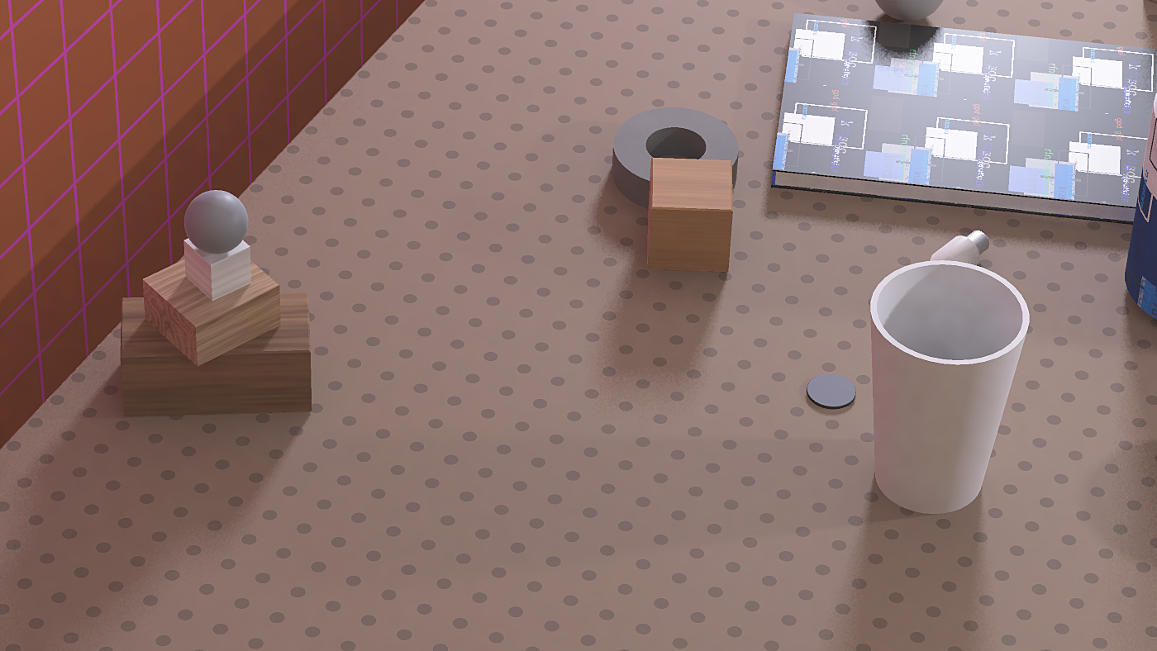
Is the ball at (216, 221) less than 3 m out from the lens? Yes.
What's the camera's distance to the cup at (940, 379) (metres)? 1.71 m.
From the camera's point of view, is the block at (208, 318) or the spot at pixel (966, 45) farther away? The spot at pixel (966, 45).
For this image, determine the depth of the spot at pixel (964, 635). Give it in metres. 1.72 m.
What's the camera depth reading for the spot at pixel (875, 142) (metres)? 1.97 m.
